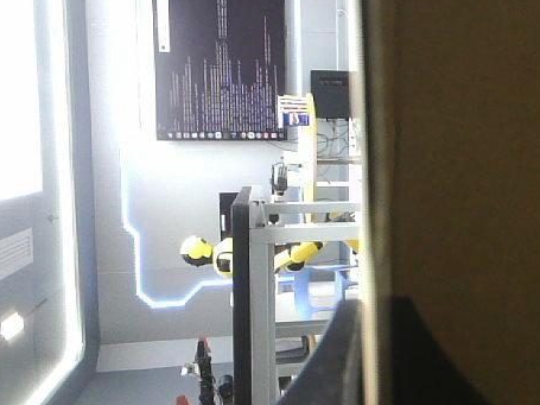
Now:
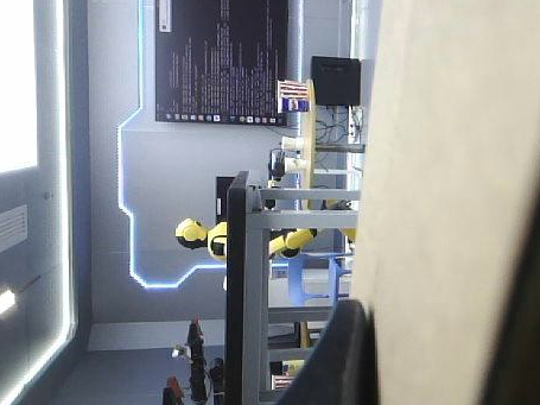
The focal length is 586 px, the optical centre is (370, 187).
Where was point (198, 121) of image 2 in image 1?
[200, 139]
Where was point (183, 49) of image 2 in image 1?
[182, 68]
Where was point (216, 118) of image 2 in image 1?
[217, 135]
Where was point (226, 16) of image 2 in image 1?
[224, 34]
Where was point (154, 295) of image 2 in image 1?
[162, 314]
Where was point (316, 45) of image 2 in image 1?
[314, 59]
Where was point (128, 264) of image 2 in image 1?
[134, 283]
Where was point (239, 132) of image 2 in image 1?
[240, 148]
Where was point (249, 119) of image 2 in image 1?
[251, 135]
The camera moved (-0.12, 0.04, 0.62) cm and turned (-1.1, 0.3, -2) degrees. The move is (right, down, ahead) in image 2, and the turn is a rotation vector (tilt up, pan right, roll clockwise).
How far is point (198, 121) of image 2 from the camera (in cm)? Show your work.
Match in image 1: (200, 139)
Lens distortion: small
Without the rotation = (200, 139) rotated by (1.1, -0.3, 2) degrees = (198, 122)
Shift in y = 122 - 121 = 1 px, too small to triangulate
Estimated depth ≈ 496.4 cm
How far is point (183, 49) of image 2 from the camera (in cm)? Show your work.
Match in image 1: (182, 68)
Lens distortion: small
Without the rotation = (182, 68) rotated by (1.1, -0.3, 2) degrees = (182, 49)
Shift in x = 182 - 183 = -1 px, too small to triangulate
Estimated depth ≈ 486.7 cm
